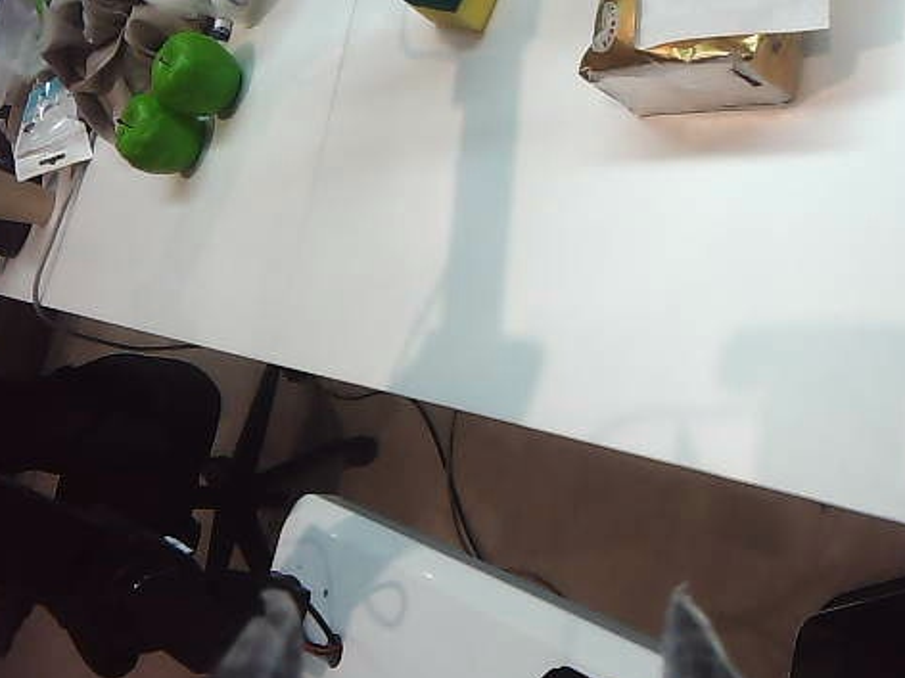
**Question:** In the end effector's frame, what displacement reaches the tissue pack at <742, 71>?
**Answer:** right 7.9 centimetres, then down 4.5 centimetres, then forward 31.6 centimetres

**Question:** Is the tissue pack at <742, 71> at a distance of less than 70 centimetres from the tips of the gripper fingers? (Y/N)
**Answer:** Y

